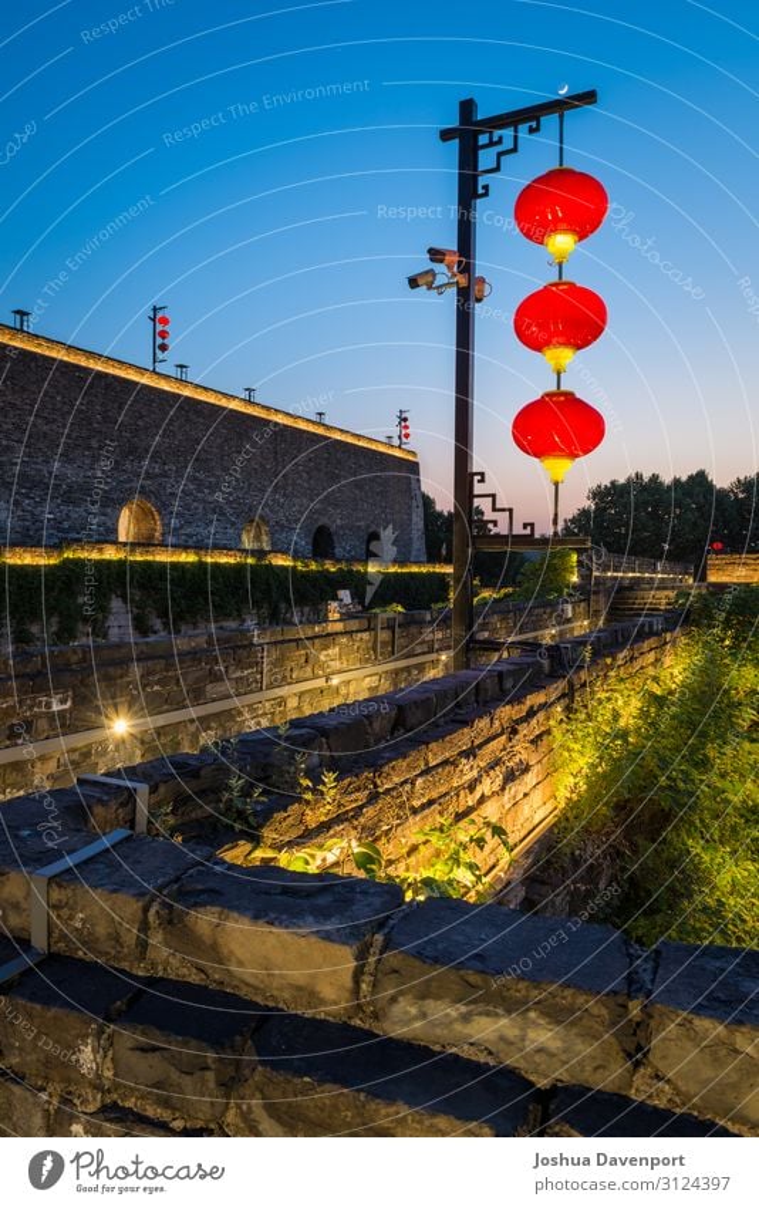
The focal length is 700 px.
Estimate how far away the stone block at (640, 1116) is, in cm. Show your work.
Edge pixels: (544, 1132), (738, 1132)
True size: about 39.2 cm
Size in the image = 738 - 544 = 194 px
Depth = focal length * true size / size in the image = 700 * 39.2 / 194 = 141.4 cm
